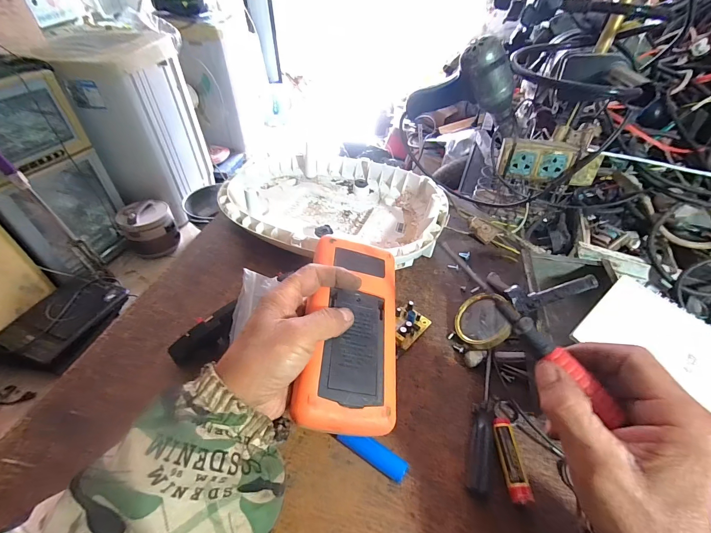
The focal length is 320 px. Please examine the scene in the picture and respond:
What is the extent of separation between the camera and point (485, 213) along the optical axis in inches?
23.31

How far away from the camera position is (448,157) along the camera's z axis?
5.759 feet

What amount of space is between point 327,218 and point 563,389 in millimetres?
412

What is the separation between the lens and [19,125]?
1.150 metres

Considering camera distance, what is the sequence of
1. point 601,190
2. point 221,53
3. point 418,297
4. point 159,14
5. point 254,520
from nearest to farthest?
1. point 254,520
2. point 418,297
3. point 601,190
4. point 159,14
5. point 221,53

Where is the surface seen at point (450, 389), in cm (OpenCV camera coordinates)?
(10.2, 13.3, 34.8)

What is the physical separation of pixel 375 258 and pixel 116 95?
1.518m

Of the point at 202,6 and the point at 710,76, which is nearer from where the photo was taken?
the point at 710,76

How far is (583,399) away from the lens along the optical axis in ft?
0.625

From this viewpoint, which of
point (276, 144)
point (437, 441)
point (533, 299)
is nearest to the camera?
point (437, 441)

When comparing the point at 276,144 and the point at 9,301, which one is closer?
the point at 9,301

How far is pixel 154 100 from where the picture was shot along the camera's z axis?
1425 mm

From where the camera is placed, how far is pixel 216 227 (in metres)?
0.507

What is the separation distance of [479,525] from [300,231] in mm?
388

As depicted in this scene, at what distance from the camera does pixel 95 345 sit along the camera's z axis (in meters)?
0.348

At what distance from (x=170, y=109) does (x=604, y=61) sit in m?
1.699

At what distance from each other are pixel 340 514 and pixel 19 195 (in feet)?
4.958

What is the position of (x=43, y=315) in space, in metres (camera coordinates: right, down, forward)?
(-1.077, 0.170, 1.117)

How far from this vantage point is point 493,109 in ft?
1.641

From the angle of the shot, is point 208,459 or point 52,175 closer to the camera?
point 208,459

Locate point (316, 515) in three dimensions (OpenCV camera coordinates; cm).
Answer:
(-3.2, 20.3, 26.4)

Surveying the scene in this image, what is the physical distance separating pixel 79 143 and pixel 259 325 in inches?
59.36

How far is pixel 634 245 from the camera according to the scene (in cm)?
47.5
